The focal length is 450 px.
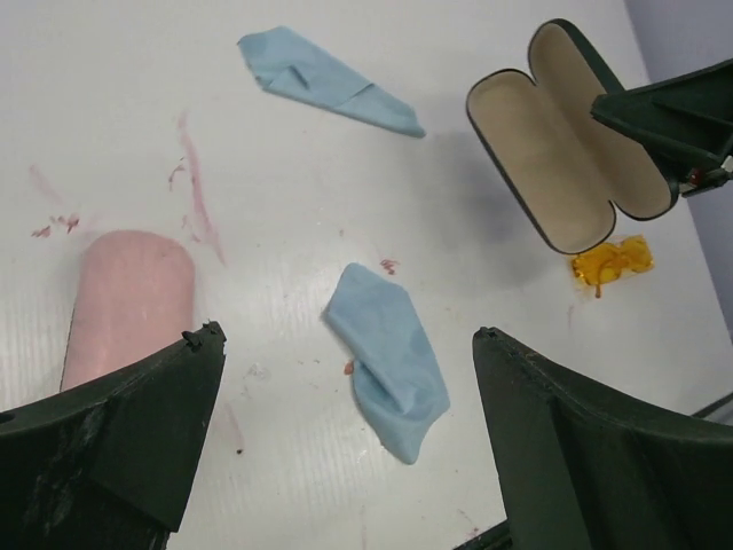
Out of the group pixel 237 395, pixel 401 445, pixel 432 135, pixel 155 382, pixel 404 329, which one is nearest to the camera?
pixel 155 382

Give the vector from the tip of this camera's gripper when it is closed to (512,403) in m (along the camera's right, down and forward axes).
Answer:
(0.042, 0.012, -0.037)

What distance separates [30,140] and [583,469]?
0.33 metres

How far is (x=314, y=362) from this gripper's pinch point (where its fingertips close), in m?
0.19

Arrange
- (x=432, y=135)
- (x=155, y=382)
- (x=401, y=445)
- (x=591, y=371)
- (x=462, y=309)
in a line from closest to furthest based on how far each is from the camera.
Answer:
1. (x=155, y=382)
2. (x=401, y=445)
3. (x=462, y=309)
4. (x=432, y=135)
5. (x=591, y=371)

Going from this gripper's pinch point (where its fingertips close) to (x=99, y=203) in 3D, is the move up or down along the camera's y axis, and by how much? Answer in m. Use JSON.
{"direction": "up", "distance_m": 0.068}

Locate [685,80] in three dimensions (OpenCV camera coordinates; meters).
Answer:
(0.197, -0.125, 0.277)

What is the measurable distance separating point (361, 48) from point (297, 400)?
321 millimetres

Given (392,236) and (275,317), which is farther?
(392,236)

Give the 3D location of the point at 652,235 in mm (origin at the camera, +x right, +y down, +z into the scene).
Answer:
(385, -61, 604)

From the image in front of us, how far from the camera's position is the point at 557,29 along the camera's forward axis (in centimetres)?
31.0

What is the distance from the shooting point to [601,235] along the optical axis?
34.6cm

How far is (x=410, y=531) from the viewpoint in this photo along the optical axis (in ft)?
1.11

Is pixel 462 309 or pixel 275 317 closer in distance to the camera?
pixel 275 317

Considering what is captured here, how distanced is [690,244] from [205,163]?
67.6 cm

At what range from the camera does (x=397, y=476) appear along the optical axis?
343 mm

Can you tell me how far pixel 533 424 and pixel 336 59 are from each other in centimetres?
38.1

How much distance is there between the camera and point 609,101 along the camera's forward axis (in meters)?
0.29

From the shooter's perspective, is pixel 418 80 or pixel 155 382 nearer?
pixel 155 382

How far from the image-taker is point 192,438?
0.400ft

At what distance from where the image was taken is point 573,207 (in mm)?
355

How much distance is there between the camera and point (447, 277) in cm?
41.0

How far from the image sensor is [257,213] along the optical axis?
0.33 meters

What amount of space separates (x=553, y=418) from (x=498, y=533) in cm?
35.5

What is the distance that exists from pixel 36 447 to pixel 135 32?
343mm

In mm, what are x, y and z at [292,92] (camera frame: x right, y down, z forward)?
(-63, -155, 367)

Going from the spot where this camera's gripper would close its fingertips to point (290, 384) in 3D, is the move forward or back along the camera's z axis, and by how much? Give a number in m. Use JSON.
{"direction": "forward", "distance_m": 0.169}
